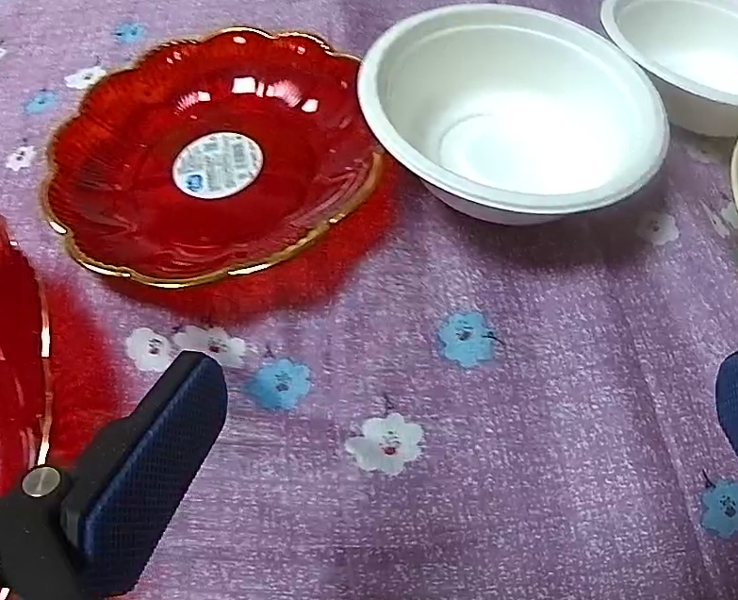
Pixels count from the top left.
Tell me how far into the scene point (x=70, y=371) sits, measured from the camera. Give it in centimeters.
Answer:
Maybe 21 centimeters.
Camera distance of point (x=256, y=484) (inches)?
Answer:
The depth is 7 inches.
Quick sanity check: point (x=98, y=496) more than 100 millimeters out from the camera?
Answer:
nope
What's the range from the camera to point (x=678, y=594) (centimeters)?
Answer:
The depth is 16 centimeters.
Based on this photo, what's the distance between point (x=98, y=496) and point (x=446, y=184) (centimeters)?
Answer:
It comes to 16 centimeters.
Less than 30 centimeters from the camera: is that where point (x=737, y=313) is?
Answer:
yep
